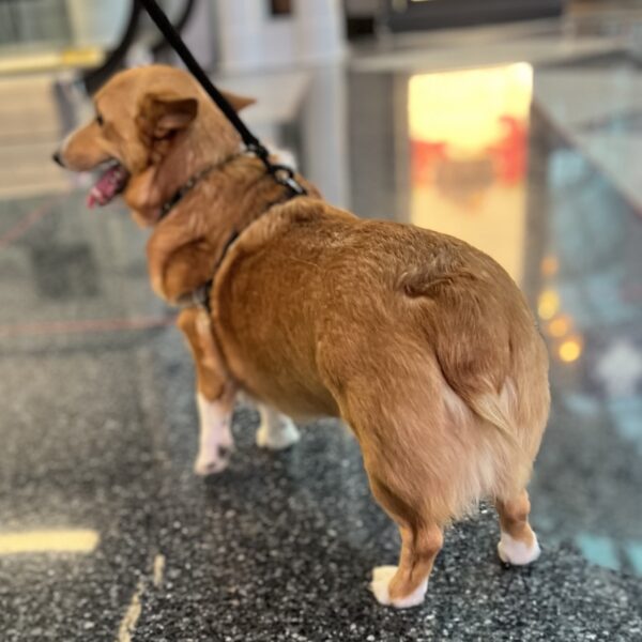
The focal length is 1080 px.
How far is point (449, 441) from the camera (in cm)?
99.9
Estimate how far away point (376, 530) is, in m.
1.27
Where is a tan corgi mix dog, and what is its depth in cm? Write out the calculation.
Position in the image: (330, 319)
Opposite edges: (94, 96), (535, 537)
Size in pixels = √((535 − 94)² + (537 − 96)²) = 624 px
Physical size ≈ 62.0 cm
Distance from the camera = focal length × physical size / size in pixels = 1080 × 62.0 / 624 = 107.3 cm
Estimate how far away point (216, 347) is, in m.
1.28
